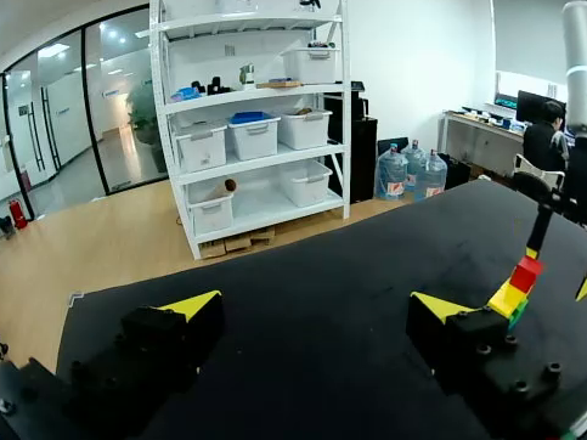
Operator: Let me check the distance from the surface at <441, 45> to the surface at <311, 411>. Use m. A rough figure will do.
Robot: Around 3.0 metres.
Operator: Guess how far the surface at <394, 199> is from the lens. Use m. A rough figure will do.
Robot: Around 2.0 metres.
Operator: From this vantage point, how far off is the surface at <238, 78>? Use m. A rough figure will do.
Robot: Around 1.6 metres.
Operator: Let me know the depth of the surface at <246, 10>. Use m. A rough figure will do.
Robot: Around 1.1 metres.
